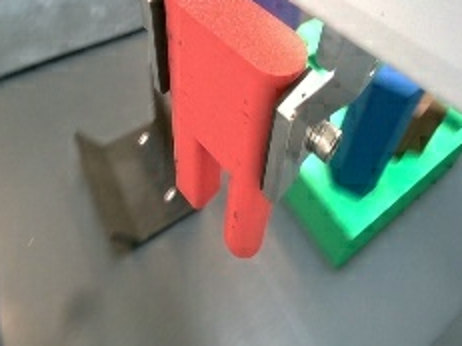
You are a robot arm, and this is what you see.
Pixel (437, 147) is 50 millimeters above the work surface.
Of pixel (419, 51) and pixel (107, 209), pixel (107, 209) is lower.
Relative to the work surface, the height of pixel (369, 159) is 90 millimeters.
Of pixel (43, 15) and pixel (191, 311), pixel (43, 15) is higher.
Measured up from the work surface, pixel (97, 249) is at 0 millimeters.
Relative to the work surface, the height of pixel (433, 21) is 262 millimeters.
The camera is 293 millimeters above the work surface.
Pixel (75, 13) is 34 millimeters above the work surface.
